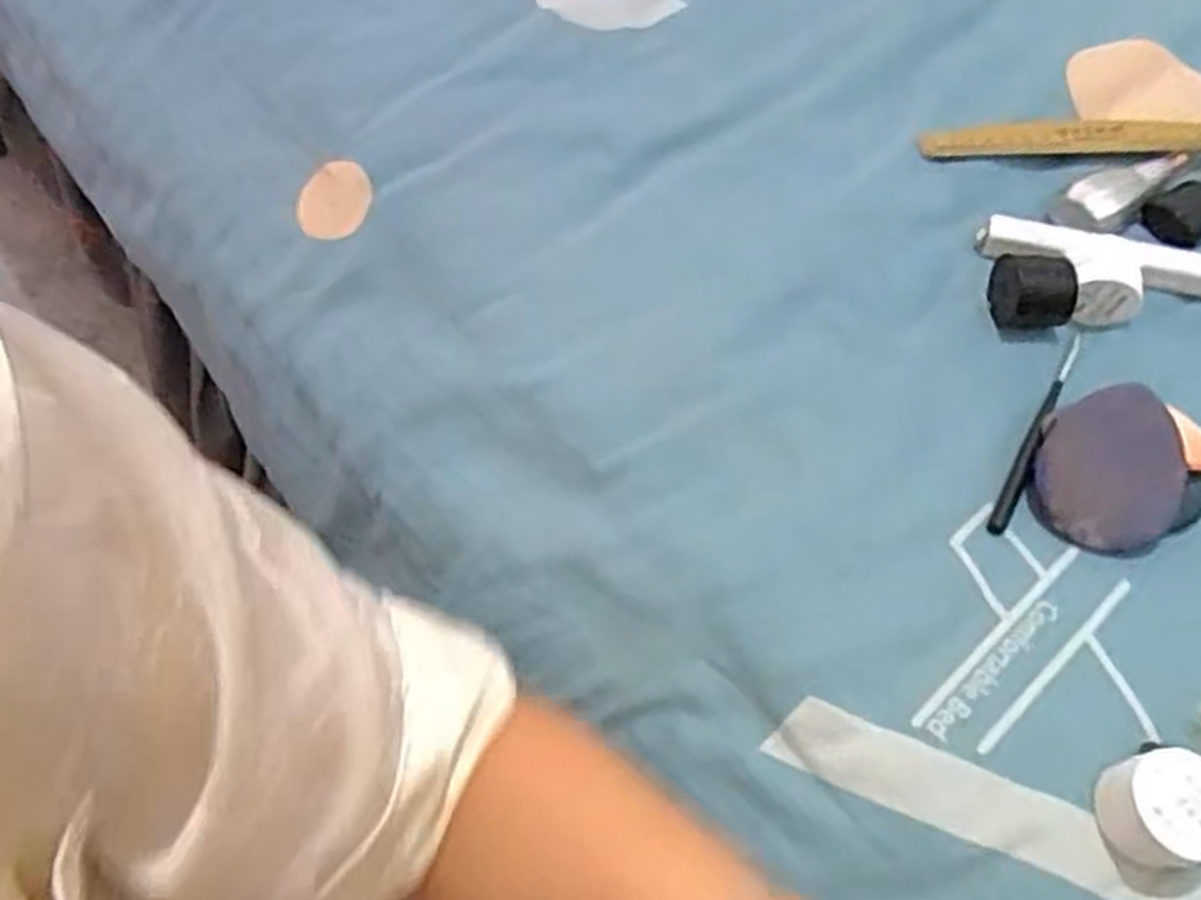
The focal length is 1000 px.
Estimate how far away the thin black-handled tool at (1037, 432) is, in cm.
44.0
